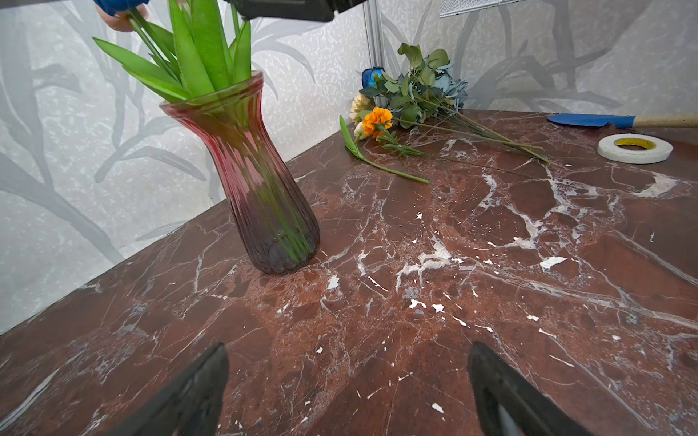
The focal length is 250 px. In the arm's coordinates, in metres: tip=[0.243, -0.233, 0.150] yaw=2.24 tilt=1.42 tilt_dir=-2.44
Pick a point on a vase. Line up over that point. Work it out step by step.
Vase: at (275, 217)
Where the gripper would land: below the picture
Error right in the picture ≈ -0.097 m
Error up in the picture ≈ 0.193 m
Picture right, in the arm's axes = (cos(yaw), sin(yaw)) = (cos(2.24), sin(2.24)) = (-0.620, 0.784)
Picture up, in the arm's axes = (-sin(yaw), cos(yaw)) = (-0.784, -0.620)
Move = error right × picture right + error up × picture up = -0.097 × (-0.620, 0.784) + 0.193 × (-0.784, -0.620) = (-0.091, -0.196) m
New position = tip + move = (0.243, -0.233) + (-0.091, -0.196) = (0.152, -0.429) m
Length of the move = √((-0.091)² + (-0.196)²) = 0.216 m
Lined up already (within 0.02 m)? 0.216 ≥ 0.02, so no
